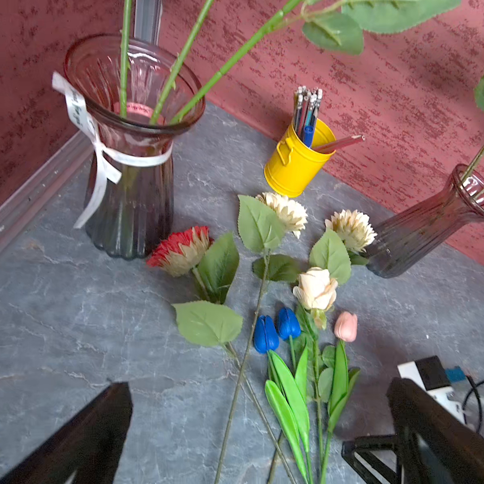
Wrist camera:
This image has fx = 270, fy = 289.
Input: aim check on the red sunflower, tolerance 50 mm
Output: nope
Input: Looking at the gripper, is the pink tulip off to its left or its right?
Output: right
Input: How far forward until the jaws are level with the pink tulip, in mm?
Output: 259 mm
